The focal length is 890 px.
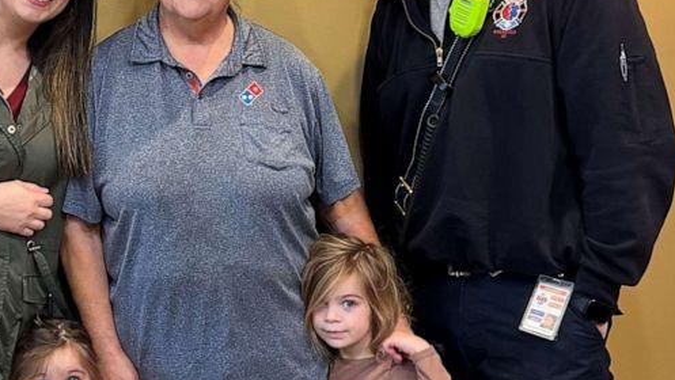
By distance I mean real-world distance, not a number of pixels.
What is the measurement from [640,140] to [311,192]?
627 mm

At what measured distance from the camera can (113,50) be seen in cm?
177

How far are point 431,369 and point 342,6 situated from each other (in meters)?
0.89

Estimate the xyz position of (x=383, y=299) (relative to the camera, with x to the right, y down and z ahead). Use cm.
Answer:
(9, 23, 186)

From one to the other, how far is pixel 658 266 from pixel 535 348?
864 millimetres

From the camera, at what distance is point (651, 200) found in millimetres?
1787

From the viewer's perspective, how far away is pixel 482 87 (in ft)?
6.04

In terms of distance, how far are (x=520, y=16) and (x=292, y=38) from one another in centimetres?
55

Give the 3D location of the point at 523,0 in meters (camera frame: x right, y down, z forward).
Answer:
(0.36, -0.38, 1.84)

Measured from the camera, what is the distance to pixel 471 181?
1.84 meters

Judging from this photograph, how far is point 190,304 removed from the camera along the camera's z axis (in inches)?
66.4

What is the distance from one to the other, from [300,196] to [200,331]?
13.2 inches

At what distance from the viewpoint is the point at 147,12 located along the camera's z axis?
1.98m

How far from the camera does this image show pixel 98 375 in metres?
1.70

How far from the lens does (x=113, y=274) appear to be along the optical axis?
173 centimetres

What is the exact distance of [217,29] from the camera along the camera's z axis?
1797 millimetres

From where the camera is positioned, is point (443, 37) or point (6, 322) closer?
point (6, 322)

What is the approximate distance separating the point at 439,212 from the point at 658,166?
412mm

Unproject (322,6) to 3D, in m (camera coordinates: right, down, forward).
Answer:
(-0.04, -0.44, 2.15)

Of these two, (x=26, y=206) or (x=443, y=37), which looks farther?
(x=443, y=37)
